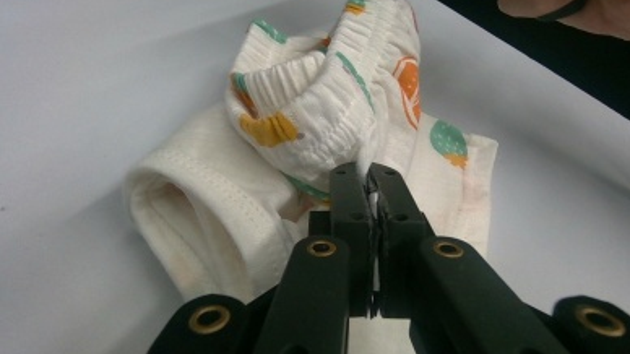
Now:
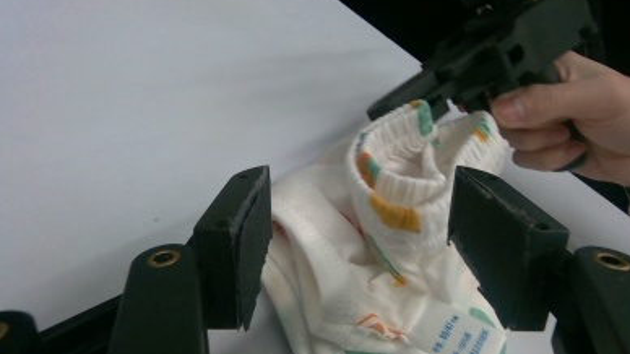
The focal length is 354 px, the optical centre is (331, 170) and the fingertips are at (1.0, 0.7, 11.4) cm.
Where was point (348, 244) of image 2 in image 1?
[276, 191]
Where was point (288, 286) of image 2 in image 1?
[198, 263]
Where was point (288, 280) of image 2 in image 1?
[198, 256]
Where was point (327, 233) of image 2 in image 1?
[246, 183]
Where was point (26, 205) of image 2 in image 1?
out of view
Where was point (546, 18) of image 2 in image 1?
out of view
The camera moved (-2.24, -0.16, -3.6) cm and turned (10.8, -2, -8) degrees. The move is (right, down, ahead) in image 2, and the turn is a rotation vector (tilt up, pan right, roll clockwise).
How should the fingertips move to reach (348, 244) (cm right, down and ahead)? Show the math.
Match in image 1: (276, 191)
Lens distortion: small
Without the rotation = (276, 191) rotated by (-10.8, 2, 8) degrees = (280, 252)
Disparity in x = 280 - 348 = -68 px
Pixels from centre = 280 - 331 = -51 px
Depth = (focal length × move right - pixels from centre × move ahead) / disparity = (354 × (-2.24) - (-51) × (-3.6)) / (-68) = (-792.96 - 183.6) / (-68) = -976.56 / (-68) = 14.4 cm
Right of the camera = (x - centre x) × depth / focal length = (348 - 331) × 14.4 / 354 = 0.7 cm
Down from the camera = (y - centre y) × depth / focal length = (244 - 170) × 14.4 / 354 = 3.0 cm
Offset = (right, down, depth) - fingertips = (0.7, 3.0, 14.4) - (1.0, 0.7, 11.4) = (-0.3, 2.3, 3.0) cm
Between the fingers? no
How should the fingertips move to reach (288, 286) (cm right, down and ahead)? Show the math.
Match in image 1: (198, 263)
Lens distortion: small
Without the rotation = (198, 263) rotated by (-10.8, 2, 8) degrees = (187, 317)
Disparity in x = 187 - 288 = -101 px
Pixels from centre = 187 - 331 = -144 px
Depth = (focal length × move right - pixels from centre × move ahead) / disparity = (354 × (-2.24) - (-144) × (-3.6)) / (-101) = (-792.96 - 518.4) / (-101) = -1311.36 / (-101) = 13.0 cm
Right of the camera = (x - centre x) × depth / focal length = (288 - 331) × 13.0 / 354 = -1.6 cm
Down from the camera = (y - centre y) × depth / focal length = (286 - 170) × 13.0 / 354 = 4.3 cm
Offset = (right, down, depth) - fingertips = (-1.6, 4.3, 13.0) - (1.0, 0.7, 11.4) = (-2.6, 3.6, 1.6) cm
Between the fingers? no
